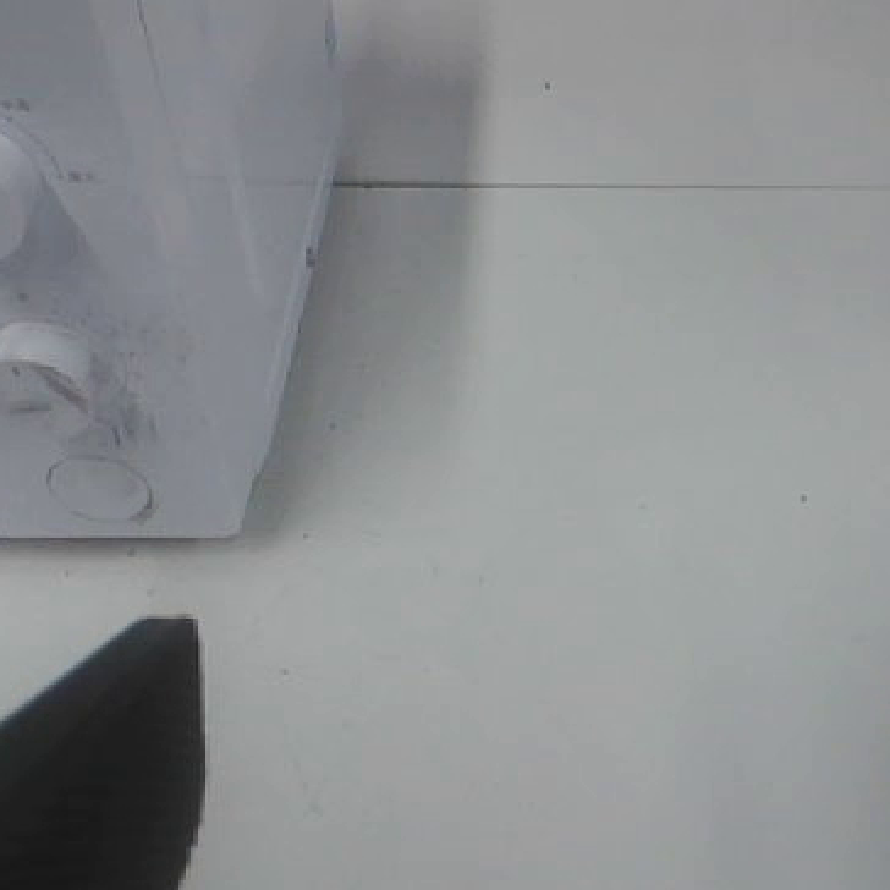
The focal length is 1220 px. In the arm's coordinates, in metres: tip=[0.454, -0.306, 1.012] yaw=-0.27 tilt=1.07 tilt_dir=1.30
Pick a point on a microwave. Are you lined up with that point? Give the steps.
Microwave: at (59, 77)
Going straight down, the gripper lands: below the picture
Error right in the picture ≈ -0.126 m
Error up in the picture ≈ 0.220 m
Picture right, in the arm's axes = (cos(yaw), sin(yaw)) = (cos(-0.27), sin(-0.27)) = (0.964, -0.267)
Picture up, in the arm's axes = (-sin(yaw), cos(yaw)) = (0.267, 0.964)
Move = error right * picture right + error up * picture up = -0.126 * (0.964, -0.267) + 0.220 * (0.267, 0.964) = (-0.063, 0.246) m
New position = tip + move = (0.454, -0.306) + (-0.063, 0.246) = (0.391, -0.060) m
Length of the move = sqrt((-0.063)^2 + 0.246^2) = 0.254 m
Lined up (within 0.02 m)? 0.254 >= 0.02, so no
